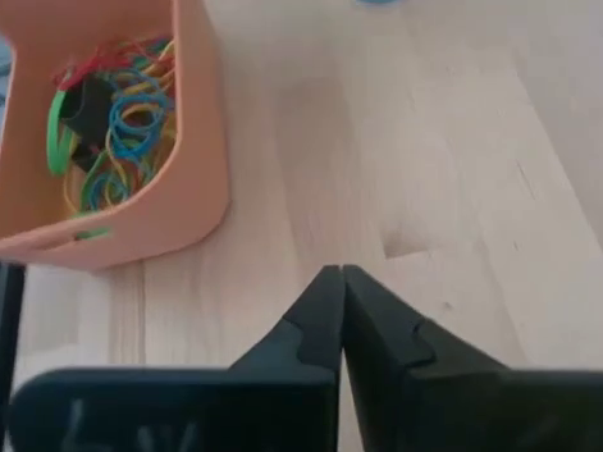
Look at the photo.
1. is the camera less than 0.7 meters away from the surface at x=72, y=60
Yes.
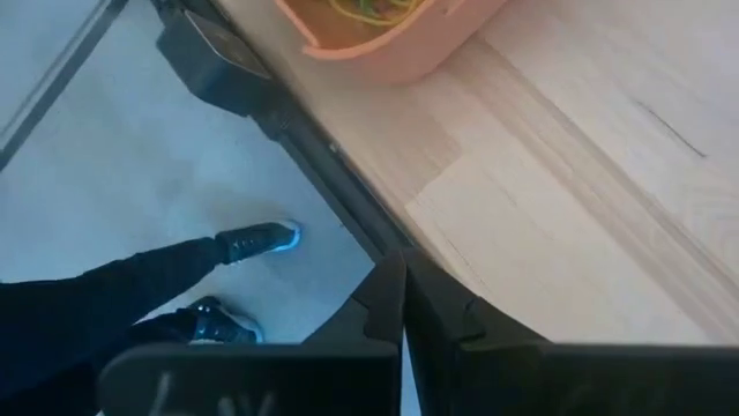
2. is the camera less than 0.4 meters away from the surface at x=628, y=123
Yes.
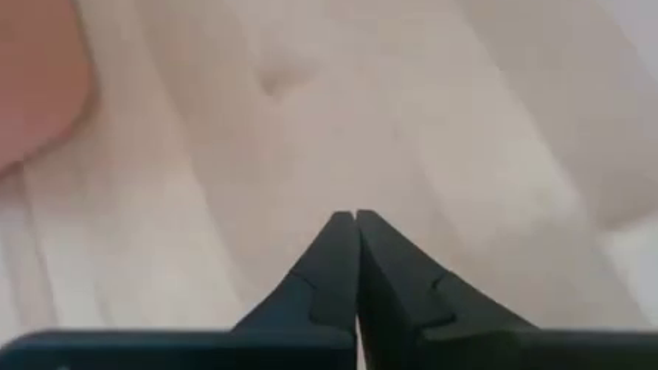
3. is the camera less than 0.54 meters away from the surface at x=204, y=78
Yes.
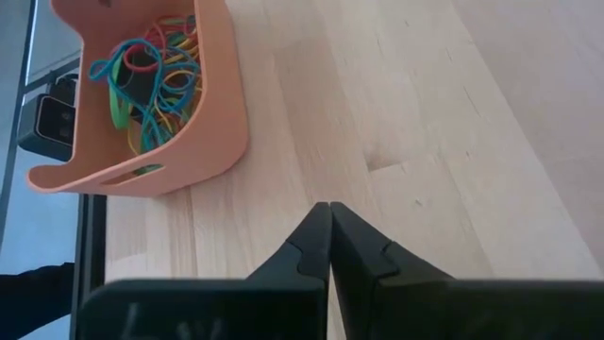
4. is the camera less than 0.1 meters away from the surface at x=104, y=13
No.
